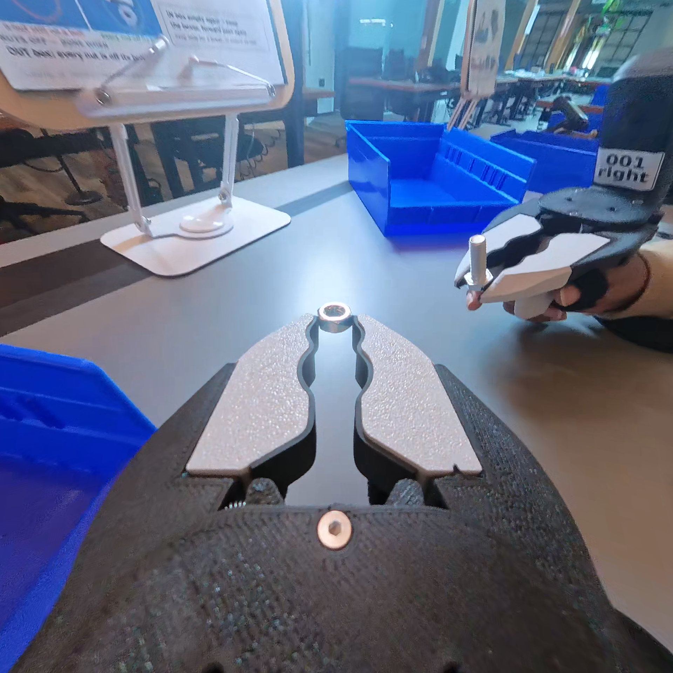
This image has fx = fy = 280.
> please estimate depth for the spot at pixel column 247, row 378
A) 159 mm
B) 89 mm
C) 286 mm
B)
> How far away from the viewer does the spot at pixel column 583, row 478 sit?
A) 190 mm
B) 336 mm
C) 107 mm
D) 596 mm
A)
> What's the depth of the spot at pixel column 217, row 199 in this frame?
A) 483 mm
B) 971 mm
A)
> Need the farther of the spot at pixel column 265, row 297 and the spot at pixel column 430, row 137 from the camera.
A) the spot at pixel column 265, row 297
B) the spot at pixel column 430, row 137
B)
> is the camera less than 280 mm away from the spot at pixel column 52, row 448
A) No
B) Yes
B)
> How far is the spot at pixel column 395, row 315 from me, looking through this camera?
A) 550 mm
B) 301 mm
B)
> Can you estimate how far the spot at pixel column 395, row 315 is from the spot at pixel column 265, row 297?
A) 144 mm
B) 284 mm
C) 202 mm
A)
> Kindly provide the distance between the spot at pixel column 52, row 448 and the spot at pixel column 583, row 478.
A) 74 mm
B) 332 mm
C) 201 mm
D) 122 mm
B)
